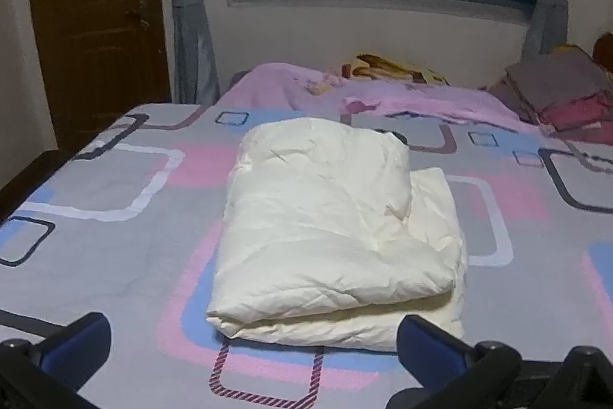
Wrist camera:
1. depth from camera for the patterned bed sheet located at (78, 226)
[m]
0.618 meters
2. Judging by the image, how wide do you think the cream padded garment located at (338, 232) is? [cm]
27.0 centimeters
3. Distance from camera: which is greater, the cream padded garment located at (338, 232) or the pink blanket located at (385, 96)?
the pink blanket
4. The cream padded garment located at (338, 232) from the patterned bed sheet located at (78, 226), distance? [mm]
389 millimeters
